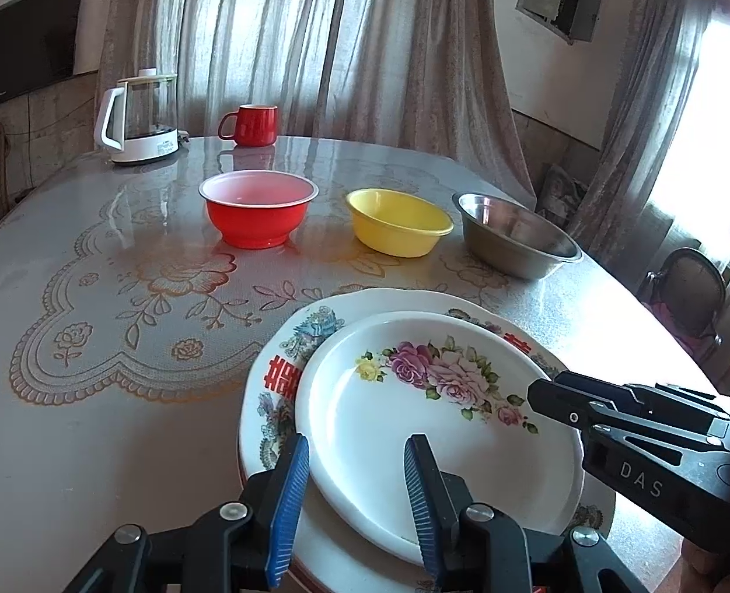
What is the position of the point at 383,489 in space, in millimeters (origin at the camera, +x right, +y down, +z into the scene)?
(8, 80, 134)

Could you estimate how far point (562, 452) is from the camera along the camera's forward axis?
0.15 meters

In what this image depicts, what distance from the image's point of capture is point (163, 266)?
281 mm

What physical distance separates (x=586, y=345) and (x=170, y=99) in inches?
28.99

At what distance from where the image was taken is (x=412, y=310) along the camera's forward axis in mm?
225

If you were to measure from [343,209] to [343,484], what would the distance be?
1.237ft

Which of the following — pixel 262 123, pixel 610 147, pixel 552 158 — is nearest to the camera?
pixel 262 123

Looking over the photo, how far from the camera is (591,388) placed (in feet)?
0.54

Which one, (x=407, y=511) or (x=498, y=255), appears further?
(x=498, y=255)

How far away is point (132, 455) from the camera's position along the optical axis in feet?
0.47

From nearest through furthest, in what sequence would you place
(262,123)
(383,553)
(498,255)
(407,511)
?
(383,553) < (407,511) < (498,255) < (262,123)

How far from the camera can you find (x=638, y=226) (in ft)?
6.03

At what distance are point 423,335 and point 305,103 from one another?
5.985 ft

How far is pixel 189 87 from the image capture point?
1401mm

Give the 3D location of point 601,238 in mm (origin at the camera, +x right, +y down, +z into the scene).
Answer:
(1605, -457, 2045)

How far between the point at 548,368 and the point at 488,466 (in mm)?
77

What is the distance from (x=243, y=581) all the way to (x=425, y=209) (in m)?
0.40

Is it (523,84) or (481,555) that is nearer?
(481,555)

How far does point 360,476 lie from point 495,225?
39.4cm

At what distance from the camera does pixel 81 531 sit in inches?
3.91

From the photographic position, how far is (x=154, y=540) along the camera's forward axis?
0.193 ft

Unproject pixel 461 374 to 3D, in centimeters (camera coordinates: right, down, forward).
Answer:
(5.6, 4.4, 19.9)

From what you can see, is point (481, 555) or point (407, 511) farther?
point (407, 511)
